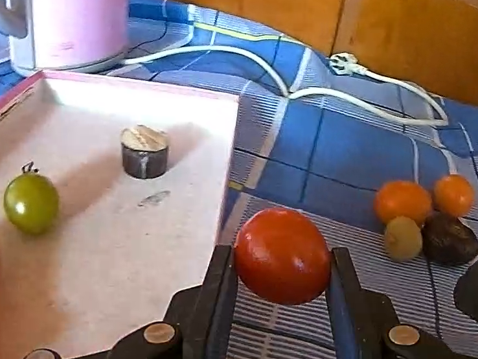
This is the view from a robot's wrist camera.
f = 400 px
If the small dark brown cylinder at (x=145, y=150) had been mistakenly moved to exactly where the red tomato at (x=281, y=256) is, which way would it need to go back in the image, left or right?

Left

Suppose a depth sensor's output is colored so far things are bright and near things are dark. Which of the small dark brown cylinder at (x=145, y=150) or the red tomato at (x=281, y=256) shows up brighter?

The small dark brown cylinder

Would pulling the green tomato at (x=30, y=204) to the left bring it closer to the centre of the photo?

No

If the green tomato at (x=30, y=204) and the small dark brown cylinder at (x=145, y=150) exchange spots in this image, where does the green tomato at (x=30, y=204) sit relative to the small dark brown cylinder at (x=145, y=150), right or left?

Right

After a pan to centre the pink tray at (x=127, y=259) that stops halfway, on which side of centre does the pink tray at (x=127, y=259) remain, right or left?

Left

